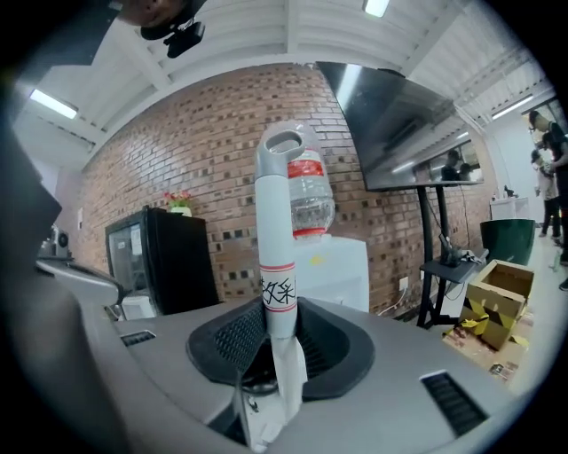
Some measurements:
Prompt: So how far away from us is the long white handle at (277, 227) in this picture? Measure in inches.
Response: Around 3.5 inches.

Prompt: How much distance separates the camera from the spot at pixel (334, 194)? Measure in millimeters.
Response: Around 796 millimeters.

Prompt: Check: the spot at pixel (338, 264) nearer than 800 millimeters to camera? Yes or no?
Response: Yes.

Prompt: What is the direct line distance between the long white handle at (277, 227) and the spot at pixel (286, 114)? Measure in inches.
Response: Approximately 42.5 inches.

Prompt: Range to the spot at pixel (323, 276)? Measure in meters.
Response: Somewhere near 0.367 meters.

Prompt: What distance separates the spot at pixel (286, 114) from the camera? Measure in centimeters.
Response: That's 81.3 centimeters.

